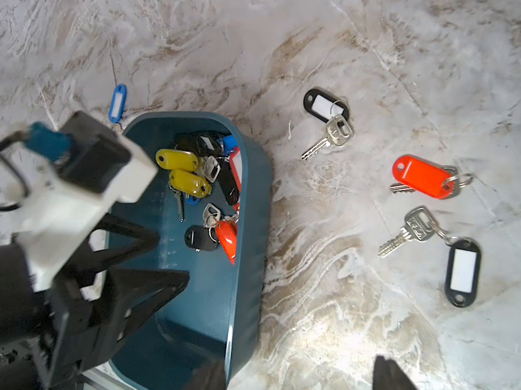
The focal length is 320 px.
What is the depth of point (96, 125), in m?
0.180
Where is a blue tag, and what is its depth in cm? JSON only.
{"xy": [117, 102], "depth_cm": 42.0}
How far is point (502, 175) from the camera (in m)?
0.239
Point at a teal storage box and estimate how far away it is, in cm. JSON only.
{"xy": [249, 226], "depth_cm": 26.9}
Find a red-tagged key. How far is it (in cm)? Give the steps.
Position in the image: (424, 178)
Edge pixels: (392, 171), (467, 185)
Size in the image = sqrt((467 - 392)**2 + (185 - 171)**2) = 76 px
Actual size ~ 5.8 cm
Distance = focal length * actual size / size in the image = 320 * 5.8 / 76 = 24.4 cm
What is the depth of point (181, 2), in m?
0.381
